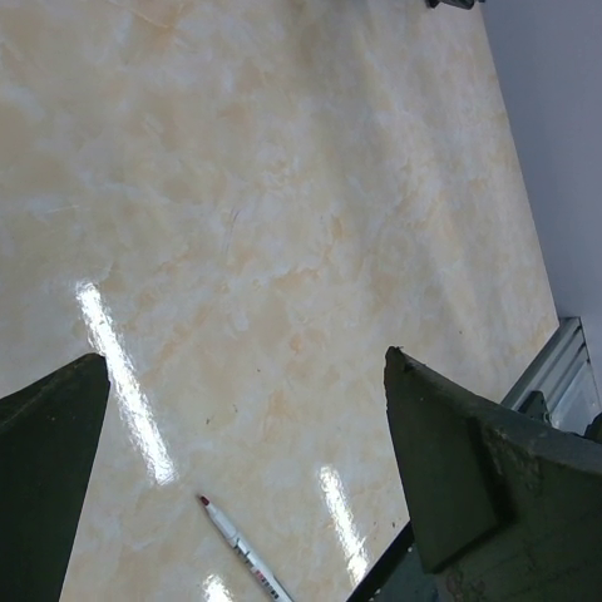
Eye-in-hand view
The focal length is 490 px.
How far would the fingers have to move in a straight line to touch the marker, in mm? Digits only. 219
